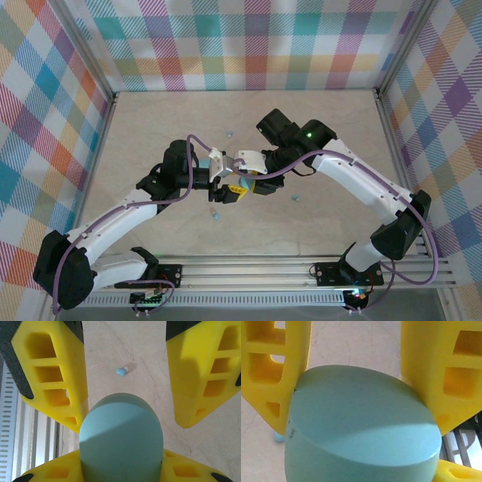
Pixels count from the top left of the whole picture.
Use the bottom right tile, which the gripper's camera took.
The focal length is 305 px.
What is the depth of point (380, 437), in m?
0.07
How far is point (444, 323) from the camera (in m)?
0.08
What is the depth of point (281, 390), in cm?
9.0
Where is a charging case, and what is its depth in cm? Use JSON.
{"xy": [361, 461], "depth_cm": 6.5}
